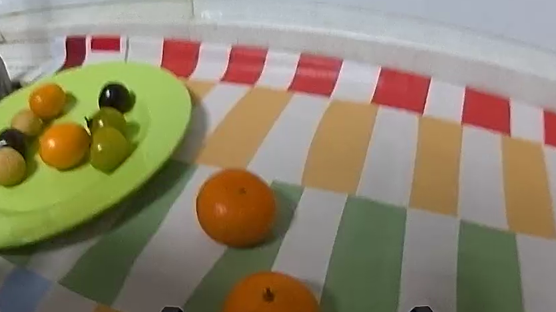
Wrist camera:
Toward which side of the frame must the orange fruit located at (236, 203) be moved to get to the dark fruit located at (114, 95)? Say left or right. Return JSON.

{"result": "left"}

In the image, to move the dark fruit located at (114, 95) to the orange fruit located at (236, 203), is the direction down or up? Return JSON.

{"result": "down"}

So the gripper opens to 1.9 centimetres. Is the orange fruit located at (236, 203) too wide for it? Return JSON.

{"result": true}

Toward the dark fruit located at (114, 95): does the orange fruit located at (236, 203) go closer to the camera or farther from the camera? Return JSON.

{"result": "farther"}

